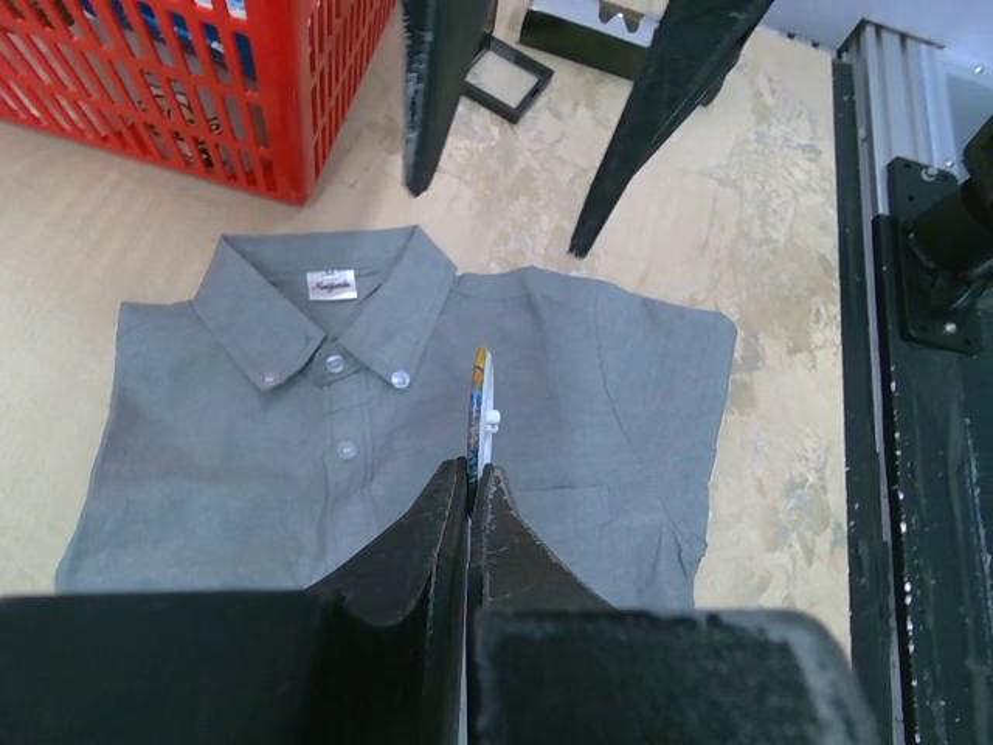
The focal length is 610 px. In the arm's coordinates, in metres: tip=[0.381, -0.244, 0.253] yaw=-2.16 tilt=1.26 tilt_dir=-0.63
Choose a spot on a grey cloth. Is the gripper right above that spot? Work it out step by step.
Grey cloth: at (259, 453)
Going straight down, the gripper lands at: (473, 477)
Gap right in the image ≈ -0.109 m
Gap up in the image ≈ 0.068 m
Image right, in the arm's axes = (cos(yaw), sin(yaw)) = (cos(-2.16), sin(-2.16)) = (-0.556, -0.831)
Image up, in the arm's axes = (-sin(yaw), cos(yaw)) = (0.831, -0.556)
Move = gap right × image right + gap up × image up = -0.109 × (-0.556, -0.831) + 0.068 × (0.831, -0.556) = (0.117, 0.053) m
Target = tip + move = (0.381, -0.244) + (0.117, 0.053) = (0.498, -0.191) m
Length of the move = √(0.117² + 0.053²) = 0.128 m
Lined up (within 0.02 m)? 0.128 ≥ 0.02, so no
